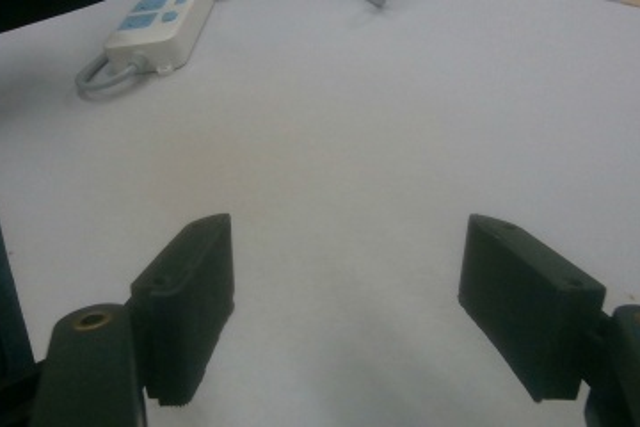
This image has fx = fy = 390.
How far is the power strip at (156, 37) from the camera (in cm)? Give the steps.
True size ≈ 8.0 cm
Opposite edges: (109, 37), (198, 37)
Size in pixels = 198 - 109 = 89 px
Distance = focal length * true size / size in pixels = 390 * 8.0 / 89 = 35.1 cm
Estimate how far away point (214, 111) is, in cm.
29.8
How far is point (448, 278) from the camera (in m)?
0.185
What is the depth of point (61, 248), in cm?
22.6
